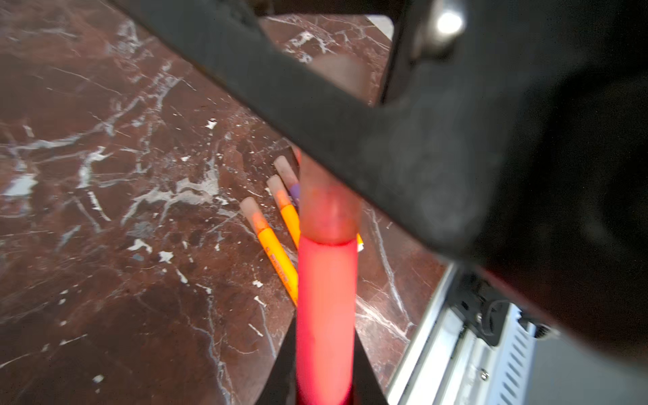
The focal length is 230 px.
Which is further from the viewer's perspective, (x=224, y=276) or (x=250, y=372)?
(x=224, y=276)

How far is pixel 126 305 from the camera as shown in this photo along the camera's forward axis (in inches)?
6.99

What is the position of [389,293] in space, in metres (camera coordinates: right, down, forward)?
(0.072, 0.094, 0.248)

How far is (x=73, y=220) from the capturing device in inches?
7.42

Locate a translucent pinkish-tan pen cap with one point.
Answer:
(329, 207)

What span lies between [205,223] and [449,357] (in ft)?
0.924

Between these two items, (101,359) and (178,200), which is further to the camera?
(178,200)

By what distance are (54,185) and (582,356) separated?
604 mm

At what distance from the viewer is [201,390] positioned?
172 millimetres

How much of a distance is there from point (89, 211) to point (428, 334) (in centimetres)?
34.0

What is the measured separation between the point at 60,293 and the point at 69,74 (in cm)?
20.9

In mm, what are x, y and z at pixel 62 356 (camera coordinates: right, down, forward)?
(-180, 100, 157)

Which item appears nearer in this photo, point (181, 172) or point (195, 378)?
point (195, 378)

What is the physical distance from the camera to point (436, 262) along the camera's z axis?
0.932 feet

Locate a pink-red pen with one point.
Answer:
(325, 309)

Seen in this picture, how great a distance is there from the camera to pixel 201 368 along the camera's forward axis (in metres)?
0.176

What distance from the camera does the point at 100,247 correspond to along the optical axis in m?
0.187

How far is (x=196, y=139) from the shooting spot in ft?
0.819

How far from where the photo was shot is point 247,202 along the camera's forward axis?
0.227 metres
